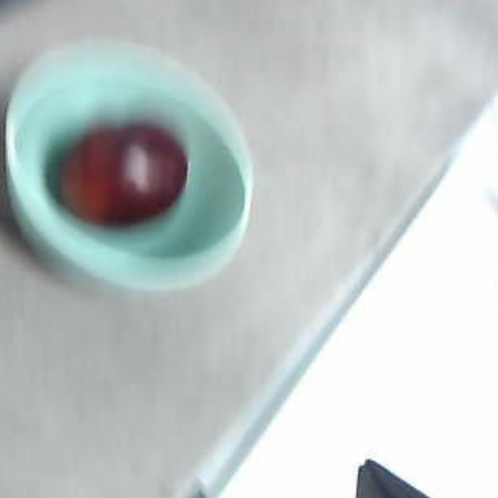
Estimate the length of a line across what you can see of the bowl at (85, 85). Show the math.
Physical size ~ 12.2 cm
Opposite edges: (7, 166), (251, 166)
Size in pixels = 251 - 7 = 244 px
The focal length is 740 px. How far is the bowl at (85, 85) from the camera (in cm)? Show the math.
Depth = focal length * physical size / size in pixels = 740 * 12.2 / 244 = 37.0 cm
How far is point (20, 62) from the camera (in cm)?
40.3
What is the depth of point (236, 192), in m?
0.371
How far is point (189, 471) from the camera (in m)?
0.356
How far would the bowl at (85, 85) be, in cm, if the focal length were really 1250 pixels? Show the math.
Depth = focal length * physical size / size in pixels = 1250 * 12.2 / 244 = 62.5 cm
